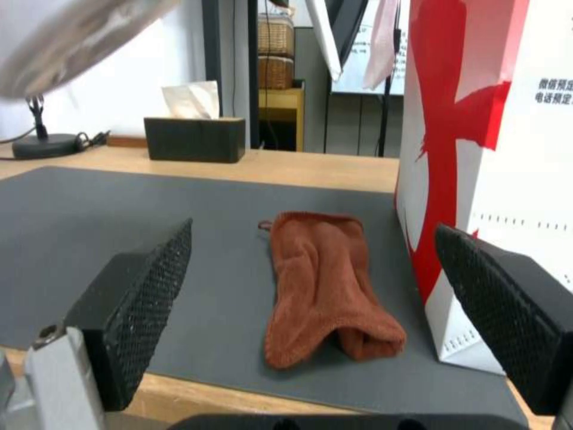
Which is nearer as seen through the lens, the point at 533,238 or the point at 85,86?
the point at 533,238

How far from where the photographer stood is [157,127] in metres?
0.718

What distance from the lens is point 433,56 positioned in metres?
0.274

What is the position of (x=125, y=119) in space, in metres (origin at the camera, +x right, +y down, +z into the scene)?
(-0.502, -0.229, 0.902)

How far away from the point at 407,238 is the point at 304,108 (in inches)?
94.33

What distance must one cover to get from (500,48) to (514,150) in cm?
4.8

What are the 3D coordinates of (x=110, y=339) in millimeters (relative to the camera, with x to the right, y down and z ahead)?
(-43, 22, 71)

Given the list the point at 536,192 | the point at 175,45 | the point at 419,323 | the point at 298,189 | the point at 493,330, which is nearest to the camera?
the point at 493,330

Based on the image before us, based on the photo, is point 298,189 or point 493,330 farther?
point 298,189

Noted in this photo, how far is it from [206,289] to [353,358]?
0.154m

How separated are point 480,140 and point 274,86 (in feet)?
6.965

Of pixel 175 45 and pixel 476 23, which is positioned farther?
pixel 175 45

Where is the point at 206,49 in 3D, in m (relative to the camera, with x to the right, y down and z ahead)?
(-0.264, -0.413, 0.948)

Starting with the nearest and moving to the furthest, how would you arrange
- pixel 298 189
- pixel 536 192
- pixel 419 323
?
pixel 536 192, pixel 419 323, pixel 298 189

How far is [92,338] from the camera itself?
0.229 feet

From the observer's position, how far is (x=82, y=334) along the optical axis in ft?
0.228

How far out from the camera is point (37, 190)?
1.784 feet

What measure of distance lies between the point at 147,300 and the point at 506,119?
210 mm

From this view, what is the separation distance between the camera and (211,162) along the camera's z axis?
0.738m

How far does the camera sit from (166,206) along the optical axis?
0.480 meters

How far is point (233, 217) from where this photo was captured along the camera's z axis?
0.447 m

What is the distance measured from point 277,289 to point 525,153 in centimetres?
19.9

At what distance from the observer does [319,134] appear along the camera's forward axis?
2.681 m
